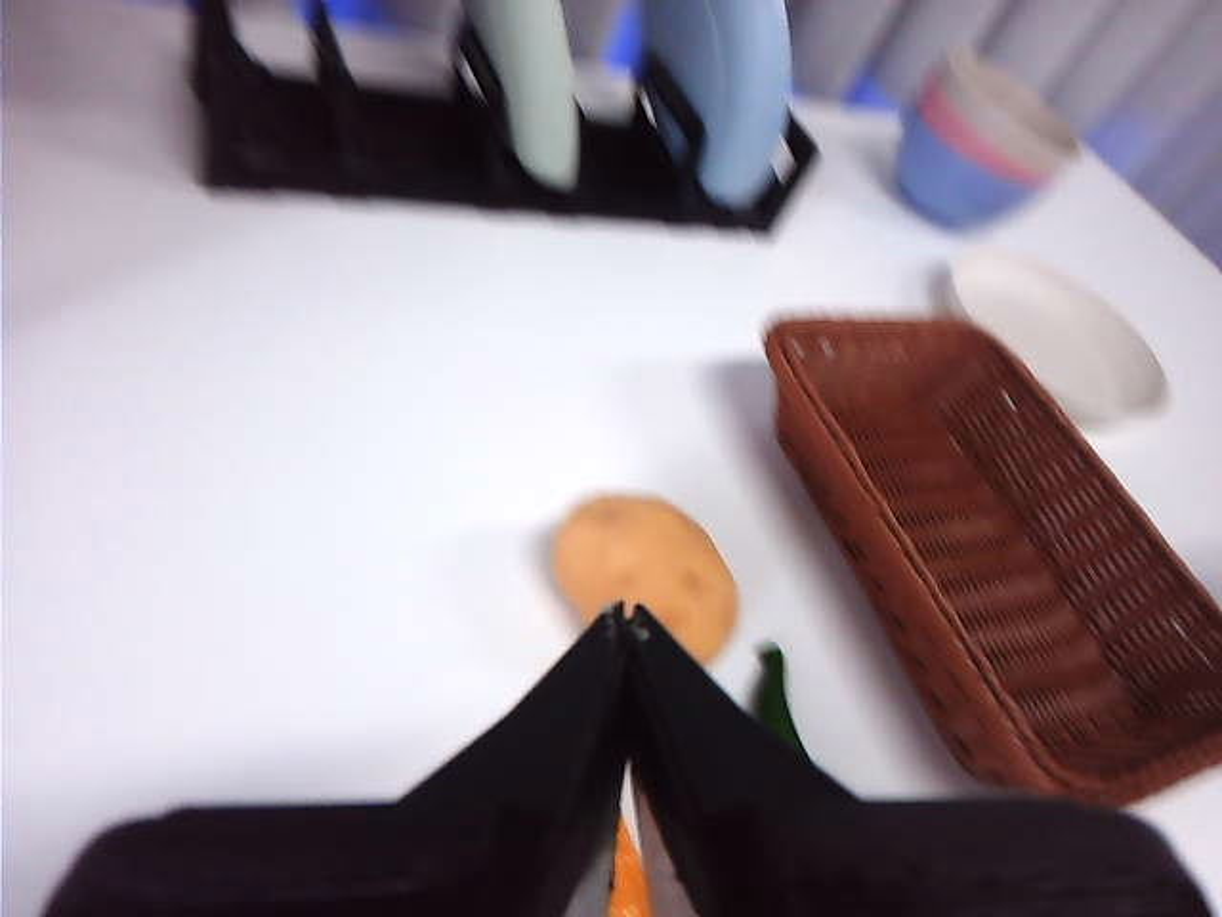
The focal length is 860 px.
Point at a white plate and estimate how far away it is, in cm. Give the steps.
Location: (1064, 335)
Endpoints: (960, 256), (1150, 410)
Size in pixels = √((1150 − 960)² + (410 − 256)²) = 245 px
True size ≈ 19.3 cm
Depth = focal length × true size / size in pixels = 860 × 19.3 / 245 = 67.7 cm
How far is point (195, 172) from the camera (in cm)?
49.4
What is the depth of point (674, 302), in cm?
57.8
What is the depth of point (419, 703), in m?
0.346
